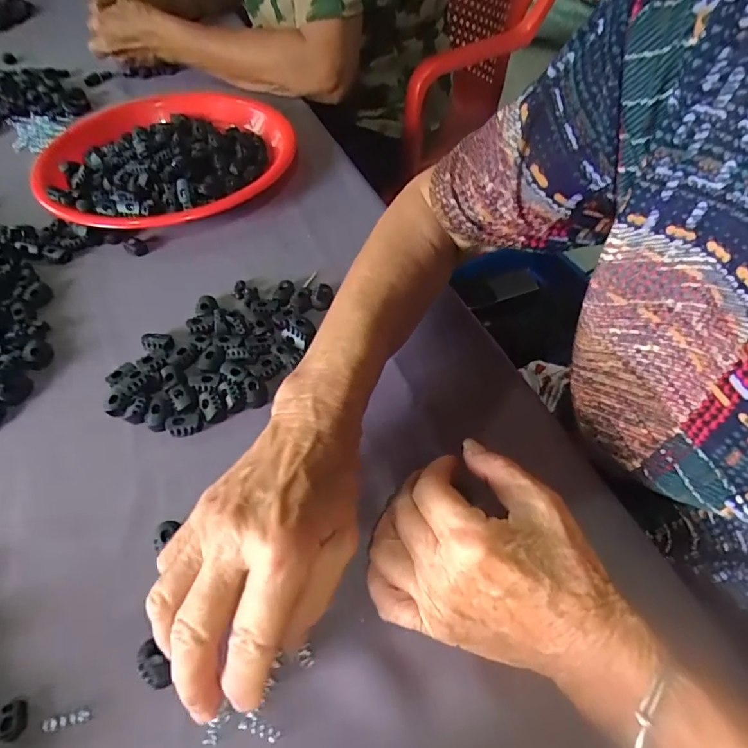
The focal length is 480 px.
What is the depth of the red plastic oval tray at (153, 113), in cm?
50.2
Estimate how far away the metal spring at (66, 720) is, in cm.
22.3
